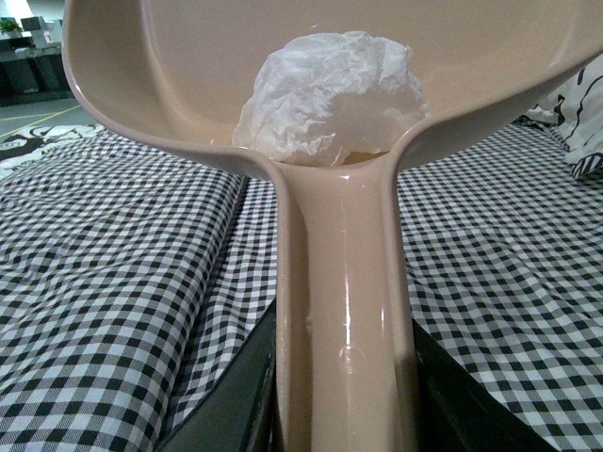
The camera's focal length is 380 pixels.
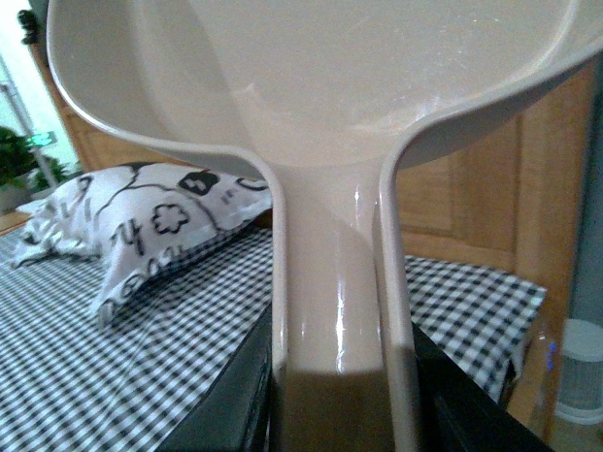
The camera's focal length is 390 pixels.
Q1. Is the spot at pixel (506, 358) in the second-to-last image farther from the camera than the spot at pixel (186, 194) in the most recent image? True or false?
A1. False.

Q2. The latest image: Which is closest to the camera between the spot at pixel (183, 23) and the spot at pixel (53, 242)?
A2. The spot at pixel (183, 23).

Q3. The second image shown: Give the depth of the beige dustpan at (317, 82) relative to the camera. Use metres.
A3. 0.179 m.

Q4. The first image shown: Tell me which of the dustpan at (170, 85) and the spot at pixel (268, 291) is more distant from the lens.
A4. The spot at pixel (268, 291).

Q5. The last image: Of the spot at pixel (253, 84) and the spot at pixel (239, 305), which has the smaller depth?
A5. The spot at pixel (253, 84).

